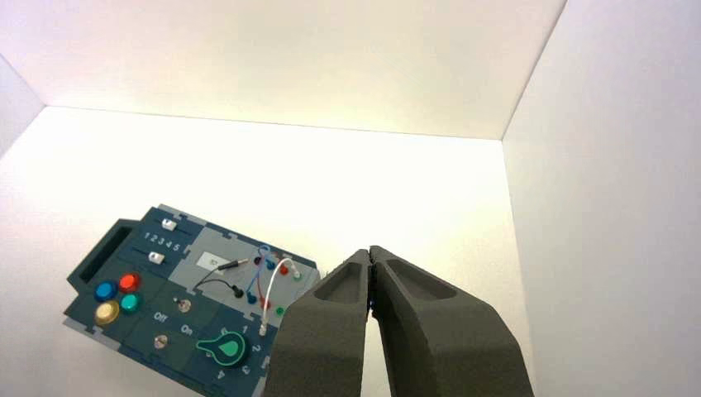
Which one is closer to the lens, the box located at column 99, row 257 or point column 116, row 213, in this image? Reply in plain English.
The nearer to the camera, of the box located at column 99, row 257 and point column 116, row 213, is the box located at column 99, row 257.
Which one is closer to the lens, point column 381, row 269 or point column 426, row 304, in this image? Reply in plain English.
The nearer to the camera, of point column 381, row 269 and point column 426, row 304, is point column 426, row 304.
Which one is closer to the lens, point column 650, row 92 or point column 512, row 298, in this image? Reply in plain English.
The nearer to the camera, of point column 650, row 92 and point column 512, row 298, is point column 650, row 92.
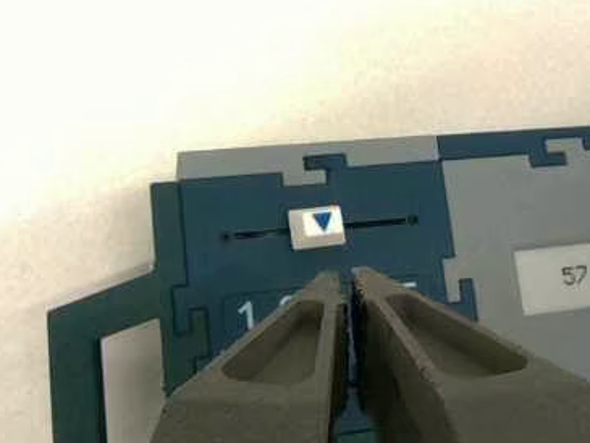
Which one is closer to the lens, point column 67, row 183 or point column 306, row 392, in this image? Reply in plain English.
The nearer to the camera, of point column 67, row 183 and point column 306, row 392, is point column 306, row 392.
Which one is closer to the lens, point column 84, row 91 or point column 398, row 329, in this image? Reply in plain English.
The nearer to the camera, of point column 84, row 91 and point column 398, row 329, is point column 398, row 329.
